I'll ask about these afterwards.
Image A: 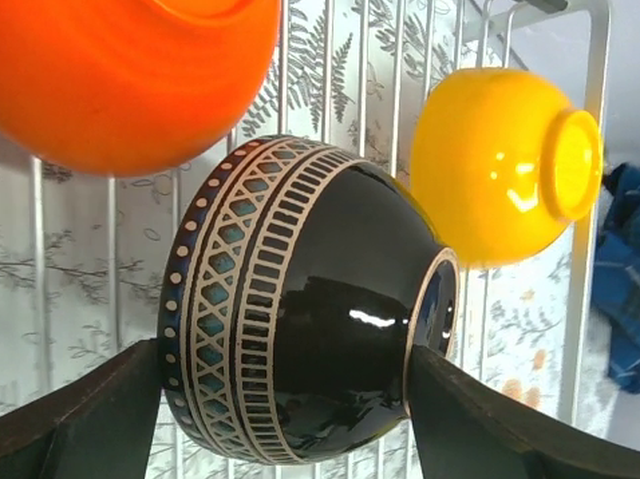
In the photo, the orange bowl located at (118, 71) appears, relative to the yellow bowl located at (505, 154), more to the left.
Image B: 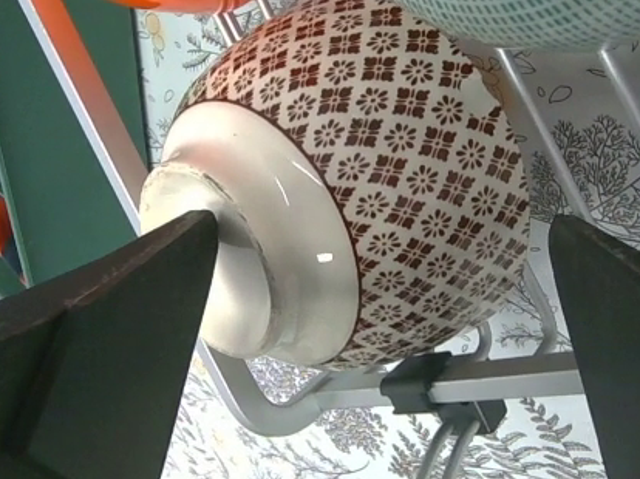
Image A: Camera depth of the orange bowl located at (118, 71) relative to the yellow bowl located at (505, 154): closer.
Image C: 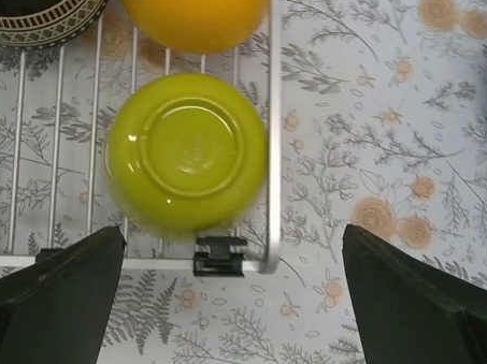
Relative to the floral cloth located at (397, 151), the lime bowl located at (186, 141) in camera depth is closer.
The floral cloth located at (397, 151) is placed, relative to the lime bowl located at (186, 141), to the right in this shot.
